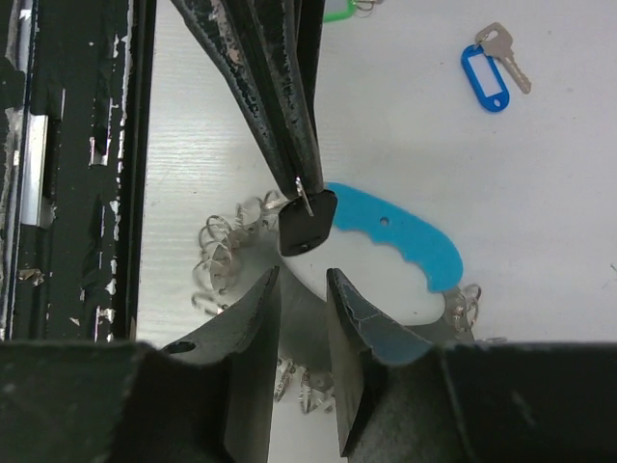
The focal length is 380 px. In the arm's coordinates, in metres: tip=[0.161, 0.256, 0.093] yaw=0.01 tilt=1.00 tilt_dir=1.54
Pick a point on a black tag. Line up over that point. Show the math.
Black tag: pixel (303, 231)
Going straight down, the gripper lands at: (295, 274)
Offset right in the image ≈ -0.002 m
Offset up in the image ≈ 0.015 m
Image right, in the arm's axes = (cos(yaw), sin(yaw)) = (cos(0.01), sin(0.01)) = (1.000, 0.010)
Image up, in the arm's axes = (-sin(yaw), cos(yaw)) = (-0.010, 1.000)
Move = offset right × image right + offset up × image up = -0.002 × (1.000, 0.010) + 0.015 × (-0.010, 1.000) = (-0.002, 0.015) m
Target = tip + move = (0.161, 0.256) + (-0.002, 0.015) = (0.159, 0.271) m
Distance to move = √((-0.002)² + 0.015²) = 0.015 m
Lined up to begin with (within 0.02 m)? 0.015 < 0.02, so yes
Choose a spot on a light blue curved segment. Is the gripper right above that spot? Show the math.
Light blue curved segment: pixel (388, 224)
Going straight down, the gripper lands at: (295, 274)
Offset right in the image ≈ 0.058 m
Offset up in the image ≈ 0.032 m
Image right, in the arm's axes = (cos(yaw), sin(yaw)) = (cos(0.01), sin(0.01)) = (1.000, 0.010)
Image up, in the arm's axes = (-sin(yaw), cos(yaw)) = (-0.010, 1.000)
Move = offset right × image right + offset up × image up = 0.058 × (1.000, 0.010) + 0.032 × (-0.010, 1.000) = (0.058, 0.033) m
Target = tip + move = (0.161, 0.256) + (0.058, 0.033) = (0.219, 0.289) m
Distance to move = √(0.058² + 0.033²) = 0.067 m
Lined up (within 0.02 m)? 0.067 ≥ 0.02, so no
